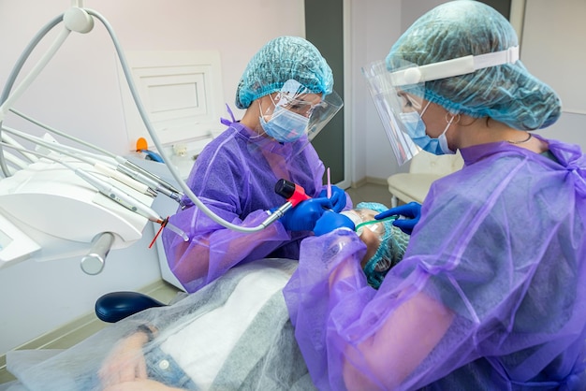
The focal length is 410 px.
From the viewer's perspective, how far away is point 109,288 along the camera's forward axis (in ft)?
7.10

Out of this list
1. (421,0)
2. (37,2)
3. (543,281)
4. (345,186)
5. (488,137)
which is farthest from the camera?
(345,186)

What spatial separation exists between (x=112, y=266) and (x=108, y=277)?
60 mm

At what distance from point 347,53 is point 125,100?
2.10 metres

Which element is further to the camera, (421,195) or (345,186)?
(345,186)

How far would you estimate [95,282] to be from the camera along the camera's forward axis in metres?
2.10

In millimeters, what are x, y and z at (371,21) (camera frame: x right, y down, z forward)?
(691, -1543, 3658)

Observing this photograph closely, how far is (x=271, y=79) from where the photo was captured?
1.16 metres

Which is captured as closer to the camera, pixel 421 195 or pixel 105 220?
pixel 105 220

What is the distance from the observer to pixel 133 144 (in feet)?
7.11

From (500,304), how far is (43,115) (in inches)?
75.2

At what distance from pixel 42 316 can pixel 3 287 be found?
0.79 ft

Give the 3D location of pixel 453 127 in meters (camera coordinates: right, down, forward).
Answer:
(0.33, -0.14, 0.84)

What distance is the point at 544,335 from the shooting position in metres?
0.66

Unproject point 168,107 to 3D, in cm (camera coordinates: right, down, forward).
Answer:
(-68, -49, 229)

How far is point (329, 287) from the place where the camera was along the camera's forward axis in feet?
2.69

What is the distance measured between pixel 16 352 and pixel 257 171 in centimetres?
75

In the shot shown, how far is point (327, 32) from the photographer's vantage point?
3.30 m

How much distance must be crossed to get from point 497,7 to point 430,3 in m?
0.58

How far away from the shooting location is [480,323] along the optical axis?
633 mm

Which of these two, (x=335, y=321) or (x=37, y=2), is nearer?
(x=335, y=321)

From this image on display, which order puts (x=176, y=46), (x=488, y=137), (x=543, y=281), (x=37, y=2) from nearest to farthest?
(x=543, y=281) < (x=488, y=137) < (x=37, y=2) < (x=176, y=46)

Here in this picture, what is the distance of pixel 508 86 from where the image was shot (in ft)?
2.48
